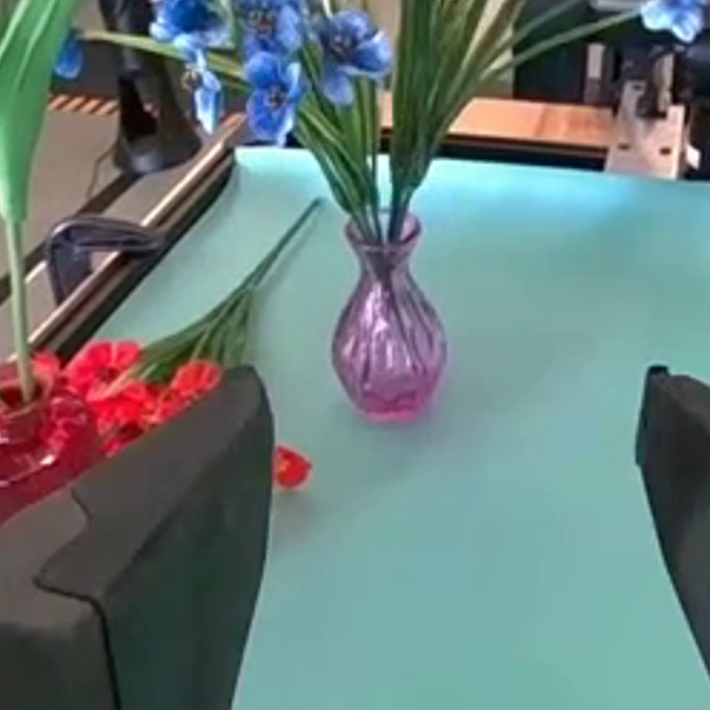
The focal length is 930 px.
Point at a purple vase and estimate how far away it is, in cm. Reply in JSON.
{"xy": [390, 330], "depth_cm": 46.3}
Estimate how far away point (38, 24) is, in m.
0.26
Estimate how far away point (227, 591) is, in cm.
8.5
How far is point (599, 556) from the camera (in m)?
0.41
